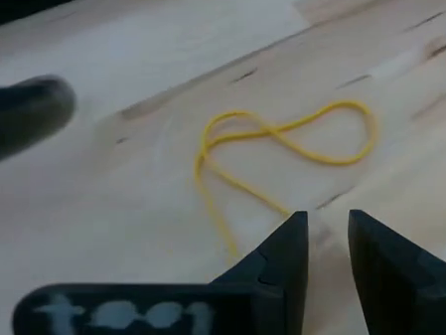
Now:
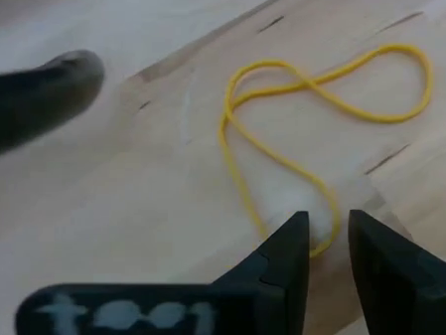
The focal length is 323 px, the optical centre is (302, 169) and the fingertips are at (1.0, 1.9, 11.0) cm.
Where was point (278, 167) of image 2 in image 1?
[246, 200]
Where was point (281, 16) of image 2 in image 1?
[252, 71]
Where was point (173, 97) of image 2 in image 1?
[150, 135]
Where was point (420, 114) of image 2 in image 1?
[366, 159]
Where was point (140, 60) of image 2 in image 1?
[122, 100]
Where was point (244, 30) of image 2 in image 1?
[219, 81]
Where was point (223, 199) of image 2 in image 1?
[195, 226]
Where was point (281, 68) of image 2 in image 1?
[250, 117]
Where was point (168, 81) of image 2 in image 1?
[146, 120]
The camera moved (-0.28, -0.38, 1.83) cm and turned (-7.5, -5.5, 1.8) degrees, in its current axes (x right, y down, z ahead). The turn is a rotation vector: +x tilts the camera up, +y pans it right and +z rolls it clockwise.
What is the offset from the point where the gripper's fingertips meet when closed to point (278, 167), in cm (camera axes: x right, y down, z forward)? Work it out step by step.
Same point in image 1: (246, 200)
Lens distortion: small
Corrected for the turn = (246, 200) rotated by (7.5, 5.5, -1.8) degrees = (278, 159)
Shift in y = 159 − 167 = -8 px, too small to triangulate
Estimated depth ≈ 12.0 cm
Right of the camera = (x − centre x) × depth / focal length = (278 − 302) × 12.0 / 323 = -0.9 cm
Down from the camera = (y − centre y) × depth / focal length = (167 − 169) × 12.0 / 323 = -0.1 cm
Offset = (right, down, depth) − fingertips = (-0.9, -0.1, 12.0) − (1.0, 1.9, 11.0) = (-1.9, -2.0, 1.0) cm
If I closed now, would that point be between the fingertips? no
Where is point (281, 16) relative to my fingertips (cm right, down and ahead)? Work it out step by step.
Same point in image 1: (252, 71)
Lens distortion: small
Corrected for the turn = (252, 71) rotated by (7.5, 5.5, -1.8) degrees = (278, 25)
Shift in y = 25 − 16 = 9 px, too small to triangulate
Estimated depth ≈ 14.2 cm
Right of the camera = (x − centre x) × depth / focal length = (281 − 302) × 14.2 / 323 = -0.9 cm
Down from the camera = (y − centre y) × depth / focal length = (16 − 169) × 14.2 / 323 = -6.7 cm
Offset = (right, down, depth) − fingertips = (-0.9, -6.7, 14.2) − (1.0, 1.9, 11.0) = (-1.9, -8.6, 3.2) cm
If I closed now, would that point be between the fingertips? no
